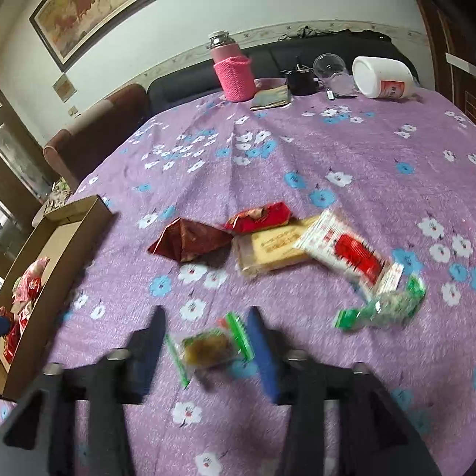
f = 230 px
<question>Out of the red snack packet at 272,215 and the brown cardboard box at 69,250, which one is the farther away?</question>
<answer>the brown cardboard box</answer>
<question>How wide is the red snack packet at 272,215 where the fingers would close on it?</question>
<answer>0.7 inches</answer>
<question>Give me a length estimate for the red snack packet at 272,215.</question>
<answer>2.1 inches</answer>
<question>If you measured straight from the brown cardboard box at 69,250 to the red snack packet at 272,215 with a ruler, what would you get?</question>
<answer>9.3 inches</answer>
